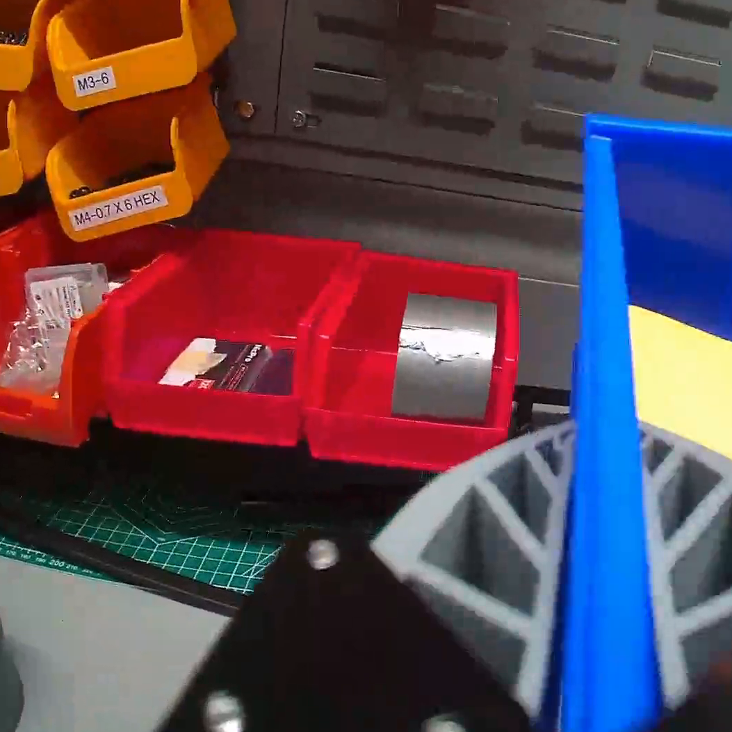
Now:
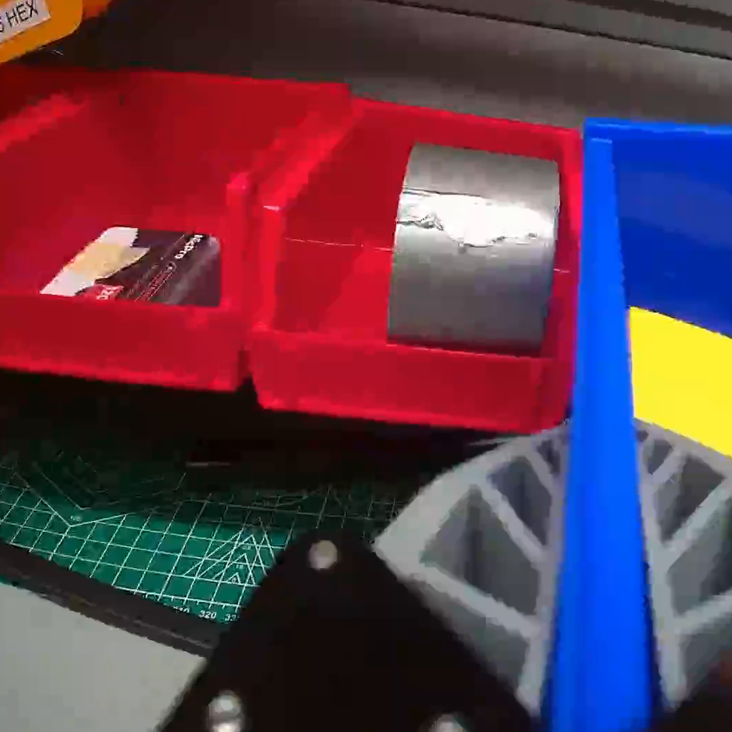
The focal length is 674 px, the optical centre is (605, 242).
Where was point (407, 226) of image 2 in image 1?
[404, 346]
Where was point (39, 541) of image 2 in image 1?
[137, 553]
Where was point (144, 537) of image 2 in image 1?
[212, 551]
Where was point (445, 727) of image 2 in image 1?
on the gripper
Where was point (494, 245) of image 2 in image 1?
[457, 359]
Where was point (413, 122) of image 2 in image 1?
[404, 268]
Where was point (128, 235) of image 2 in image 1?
[210, 344]
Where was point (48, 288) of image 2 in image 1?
[164, 380]
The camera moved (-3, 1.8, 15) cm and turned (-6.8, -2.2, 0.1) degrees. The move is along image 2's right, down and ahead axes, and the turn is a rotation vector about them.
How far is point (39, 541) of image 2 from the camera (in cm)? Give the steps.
Match in image 1: (137, 553)
Lens distortion: too large to triangulate
Depth ≈ 23.2 cm
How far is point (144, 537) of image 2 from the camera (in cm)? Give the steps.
Match in image 1: (212, 551)
Lens distortion: too large to triangulate
Depth ≈ 24.9 cm
